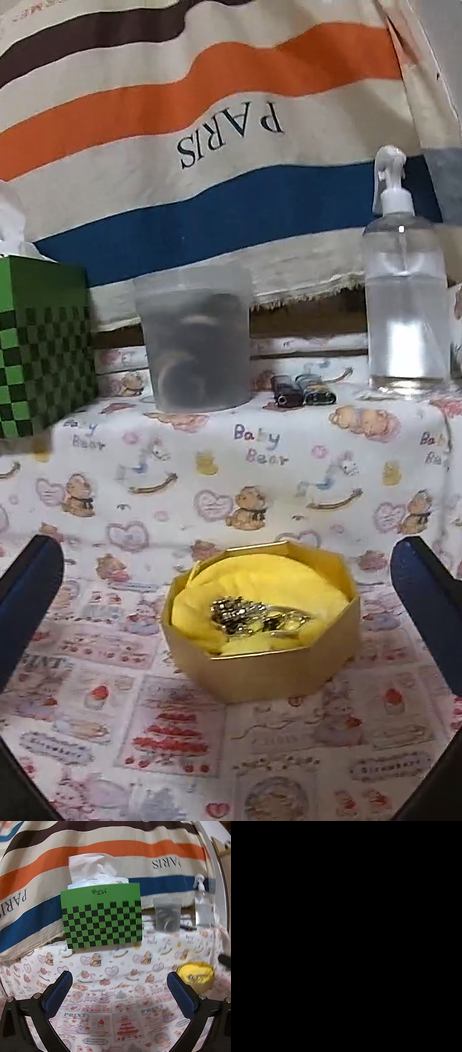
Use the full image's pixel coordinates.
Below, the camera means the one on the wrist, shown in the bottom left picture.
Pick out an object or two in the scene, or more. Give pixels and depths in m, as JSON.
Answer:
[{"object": "box", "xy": [197, 976], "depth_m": 0.255}]

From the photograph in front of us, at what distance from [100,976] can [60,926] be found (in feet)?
0.589

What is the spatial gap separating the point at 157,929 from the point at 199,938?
0.146m

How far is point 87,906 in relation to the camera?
0.222 metres

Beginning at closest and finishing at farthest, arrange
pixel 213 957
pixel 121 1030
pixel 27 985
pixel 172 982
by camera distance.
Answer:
pixel 172 982
pixel 121 1030
pixel 27 985
pixel 213 957

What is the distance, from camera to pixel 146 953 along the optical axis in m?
0.282

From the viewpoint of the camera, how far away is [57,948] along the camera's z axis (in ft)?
0.867

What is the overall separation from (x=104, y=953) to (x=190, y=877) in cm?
42.2

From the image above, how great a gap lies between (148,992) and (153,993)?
1.3 cm

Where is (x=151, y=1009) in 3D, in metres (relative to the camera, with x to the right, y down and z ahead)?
(0.079, 0.163, 0.202)

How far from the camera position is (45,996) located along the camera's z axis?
6.2 centimetres

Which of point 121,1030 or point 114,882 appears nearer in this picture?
point 121,1030

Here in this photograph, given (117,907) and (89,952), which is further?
(89,952)

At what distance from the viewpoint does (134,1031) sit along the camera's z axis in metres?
0.152

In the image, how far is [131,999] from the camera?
0.805 ft

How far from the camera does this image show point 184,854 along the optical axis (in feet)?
0.926

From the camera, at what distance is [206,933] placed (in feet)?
0.933

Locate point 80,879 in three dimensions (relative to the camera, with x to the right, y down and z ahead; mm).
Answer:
(-98, -159, 275)
